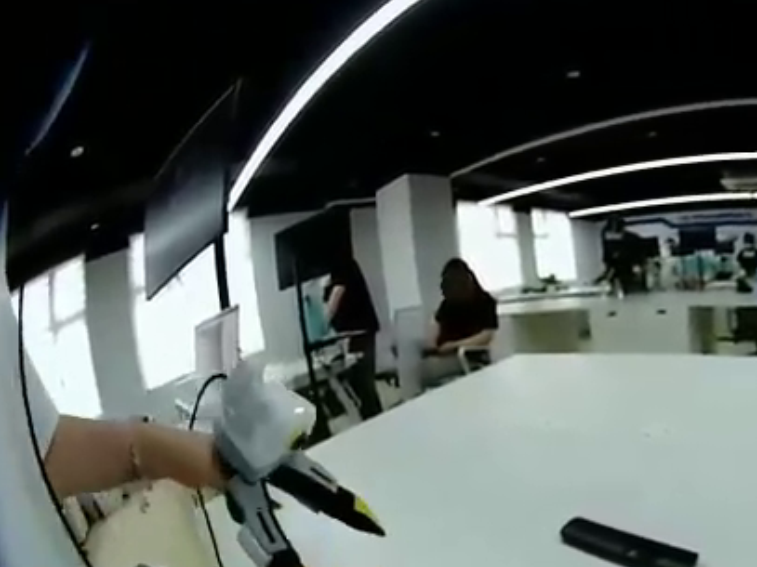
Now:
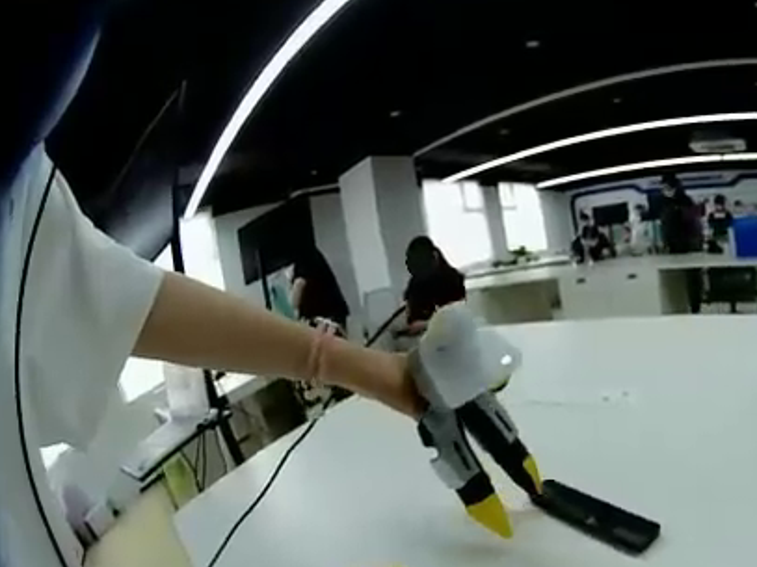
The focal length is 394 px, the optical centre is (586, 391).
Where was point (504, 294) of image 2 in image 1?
[534, 322]
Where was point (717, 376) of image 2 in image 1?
[748, 417]
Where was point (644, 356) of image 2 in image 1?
[678, 393]
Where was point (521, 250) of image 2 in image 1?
[551, 278]
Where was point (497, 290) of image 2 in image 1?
[527, 317]
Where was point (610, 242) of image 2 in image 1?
[641, 275]
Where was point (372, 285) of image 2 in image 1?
[403, 303]
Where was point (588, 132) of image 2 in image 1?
[622, 165]
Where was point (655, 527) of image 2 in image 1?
[693, 556]
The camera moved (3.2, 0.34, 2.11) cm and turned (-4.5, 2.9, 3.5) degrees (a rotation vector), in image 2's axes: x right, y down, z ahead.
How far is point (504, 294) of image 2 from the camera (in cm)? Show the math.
Same point in image 1: (534, 322)
Lens distortion: small
With the camera's turn undone = (534, 322) rotated by (4.5, -2.9, -3.5) degrees = (507, 293)
Parallax in x = 507 − 504 = 3 px, too small to triangulate
Depth by eye ≈ 312.7 cm
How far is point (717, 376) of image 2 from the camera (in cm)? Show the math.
Same point in image 1: (748, 417)
Lens distortion: too large to triangulate
Depth by eye ≈ 67.1 cm
